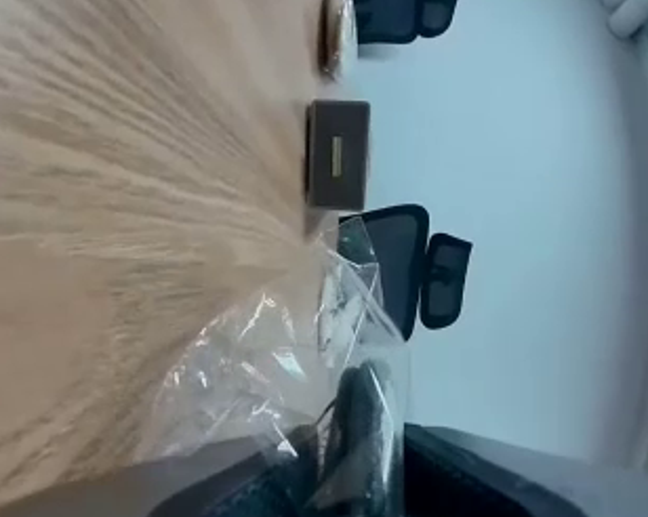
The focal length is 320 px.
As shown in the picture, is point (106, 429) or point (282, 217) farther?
point (282, 217)

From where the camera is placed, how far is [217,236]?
0.525ft

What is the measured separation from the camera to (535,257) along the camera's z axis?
139.7cm

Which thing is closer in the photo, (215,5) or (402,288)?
(215,5)

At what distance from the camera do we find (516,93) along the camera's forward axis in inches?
56.66

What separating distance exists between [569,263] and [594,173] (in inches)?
21.41

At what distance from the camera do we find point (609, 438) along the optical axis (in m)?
1.252

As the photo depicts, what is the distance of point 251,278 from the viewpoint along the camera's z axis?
8.09 inches

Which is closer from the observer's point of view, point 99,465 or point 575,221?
point 99,465

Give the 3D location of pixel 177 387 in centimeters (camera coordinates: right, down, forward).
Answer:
(-6.3, 5.4, 12.5)

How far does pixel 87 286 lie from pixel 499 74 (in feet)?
6.521

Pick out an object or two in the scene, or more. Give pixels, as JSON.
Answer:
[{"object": "crumpled plastic bag", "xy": [236, 354]}, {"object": "shoe", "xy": [356, 438]}]

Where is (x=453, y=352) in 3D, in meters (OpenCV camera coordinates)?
(0.630, 0.460, 1.439)

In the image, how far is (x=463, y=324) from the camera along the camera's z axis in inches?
56.62

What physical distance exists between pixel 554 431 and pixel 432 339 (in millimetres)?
901

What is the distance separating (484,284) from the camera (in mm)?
1431

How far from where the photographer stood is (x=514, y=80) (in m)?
1.442

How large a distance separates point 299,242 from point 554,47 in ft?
7.000
